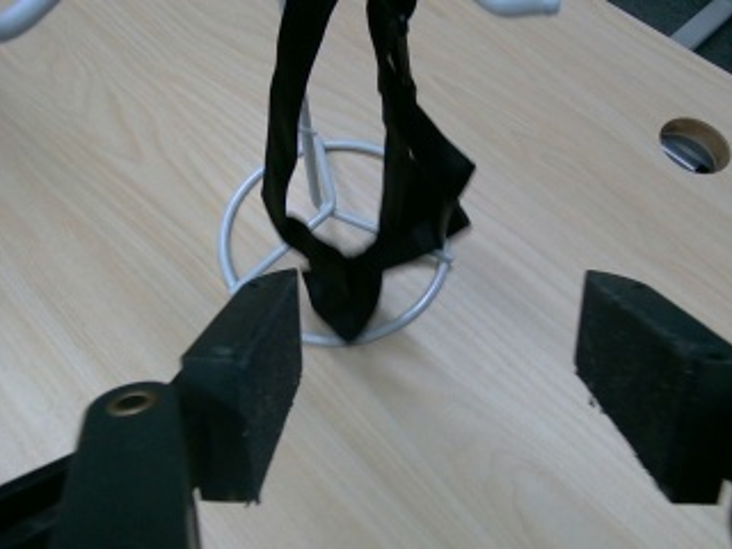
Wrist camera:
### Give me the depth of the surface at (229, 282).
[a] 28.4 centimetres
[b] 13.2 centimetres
[a] 28.4 centimetres

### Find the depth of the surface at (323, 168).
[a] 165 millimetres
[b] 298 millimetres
[b] 298 millimetres

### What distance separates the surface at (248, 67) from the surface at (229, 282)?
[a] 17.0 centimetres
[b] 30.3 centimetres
[a] 17.0 centimetres

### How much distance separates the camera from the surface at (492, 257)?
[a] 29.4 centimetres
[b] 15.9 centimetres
[a] 29.4 centimetres

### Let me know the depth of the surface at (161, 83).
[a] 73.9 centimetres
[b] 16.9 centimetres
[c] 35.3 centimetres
[c] 35.3 centimetres

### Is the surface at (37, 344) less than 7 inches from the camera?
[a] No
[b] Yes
[a] No

